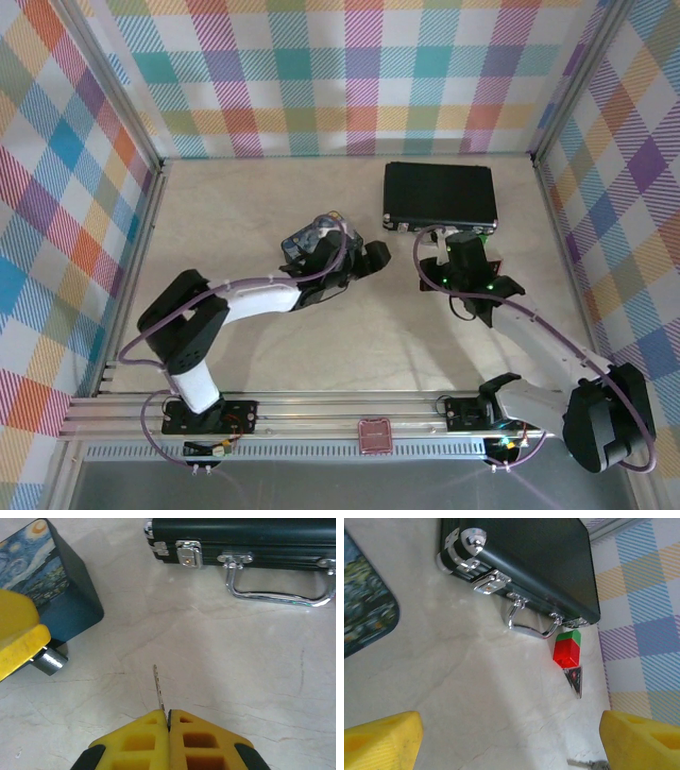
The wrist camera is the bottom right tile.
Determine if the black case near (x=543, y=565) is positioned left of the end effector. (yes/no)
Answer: No.
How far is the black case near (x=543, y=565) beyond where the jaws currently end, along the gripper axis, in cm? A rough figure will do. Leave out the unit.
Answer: 19
